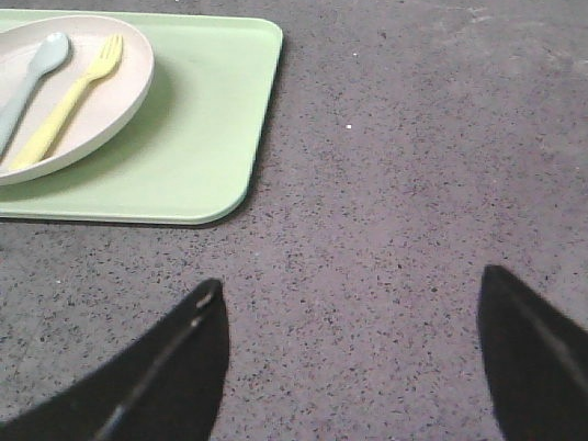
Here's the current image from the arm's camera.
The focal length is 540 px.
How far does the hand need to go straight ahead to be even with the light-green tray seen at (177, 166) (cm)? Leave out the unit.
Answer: 28.8
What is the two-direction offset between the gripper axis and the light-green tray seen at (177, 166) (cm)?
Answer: left 13.5, down 7.5
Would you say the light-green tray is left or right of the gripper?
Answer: left
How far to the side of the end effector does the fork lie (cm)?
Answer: left 24.7
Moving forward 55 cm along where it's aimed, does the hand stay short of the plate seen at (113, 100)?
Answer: No.
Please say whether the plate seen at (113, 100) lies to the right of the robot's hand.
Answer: No.
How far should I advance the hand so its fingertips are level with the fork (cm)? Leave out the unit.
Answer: 29.6
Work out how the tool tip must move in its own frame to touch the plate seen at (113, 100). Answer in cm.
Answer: left 20.9, down 4.2, forward 36.2
